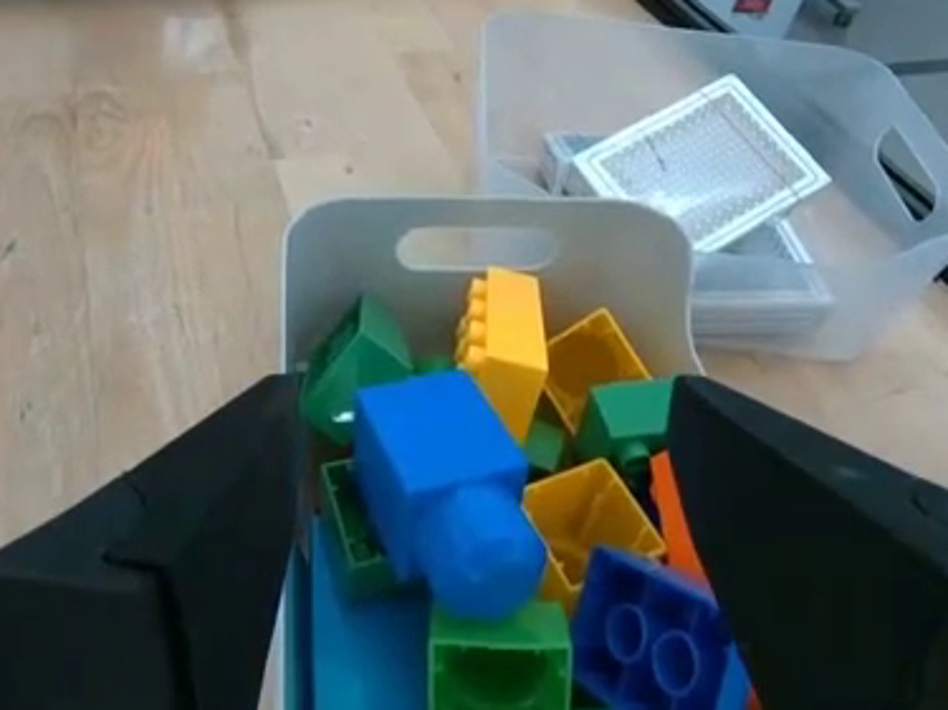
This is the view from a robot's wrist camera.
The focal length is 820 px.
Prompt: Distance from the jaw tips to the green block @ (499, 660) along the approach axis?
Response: 1.5 inches.

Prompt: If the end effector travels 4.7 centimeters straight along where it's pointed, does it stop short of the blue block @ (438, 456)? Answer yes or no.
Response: Yes.

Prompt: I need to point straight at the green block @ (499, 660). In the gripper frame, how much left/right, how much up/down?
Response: Right by 0.3 inches and down by 3.3 inches.

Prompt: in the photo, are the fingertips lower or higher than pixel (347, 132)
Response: Lower.

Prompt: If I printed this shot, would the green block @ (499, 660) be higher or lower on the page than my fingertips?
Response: Lower.

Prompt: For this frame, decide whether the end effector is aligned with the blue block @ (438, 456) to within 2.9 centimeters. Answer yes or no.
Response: No.

